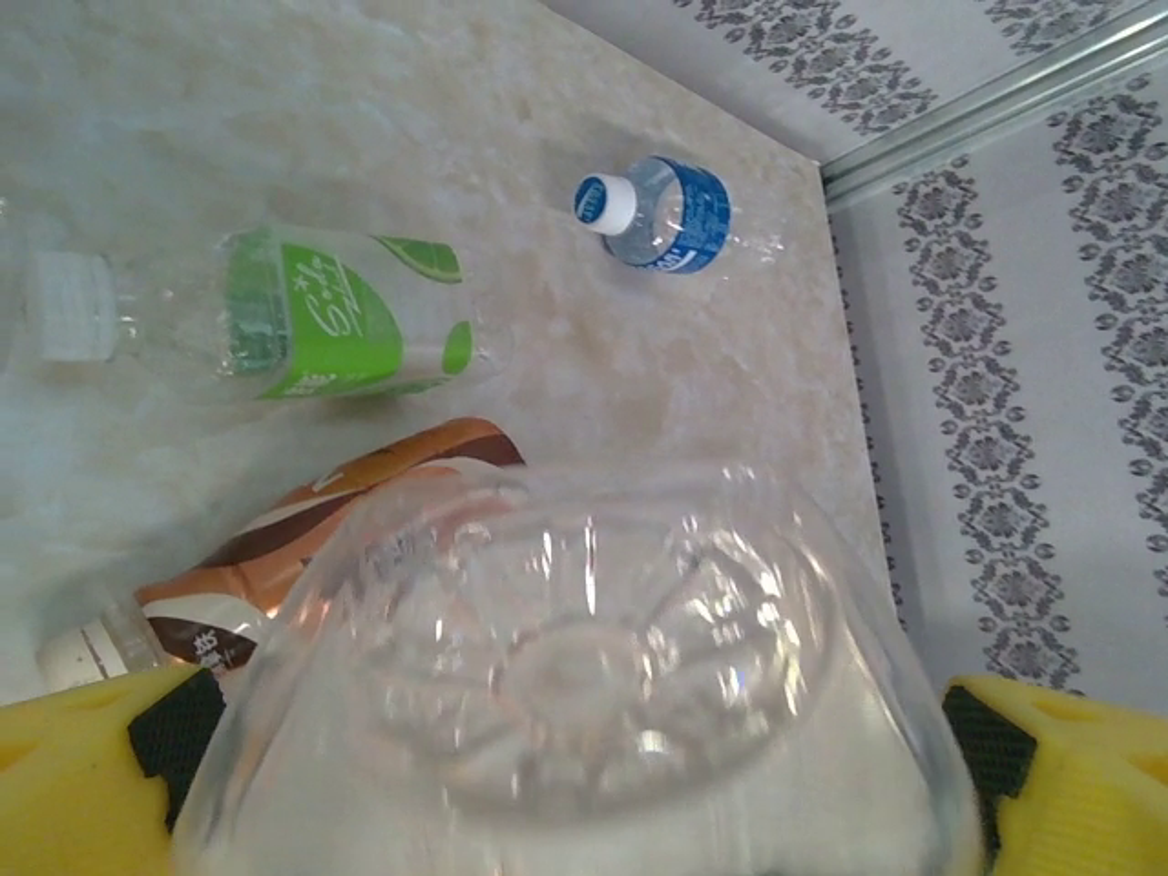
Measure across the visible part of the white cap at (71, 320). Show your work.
True size ≈ 3.1 cm
Opposite edges: (71, 254), (71, 360)
Apparent size = 360 - 254 = 106 px
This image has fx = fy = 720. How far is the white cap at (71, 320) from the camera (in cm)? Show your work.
Depth = focal length · true size / apparent size = 720 · 3.1 / 106 = 21.1 cm
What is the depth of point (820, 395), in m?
0.589
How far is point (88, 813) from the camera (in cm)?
7.4
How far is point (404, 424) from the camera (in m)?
0.321
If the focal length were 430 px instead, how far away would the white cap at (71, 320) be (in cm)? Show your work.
Depth = focal length · true size / apparent size = 430 · 3.1 / 106 = 12.6 cm
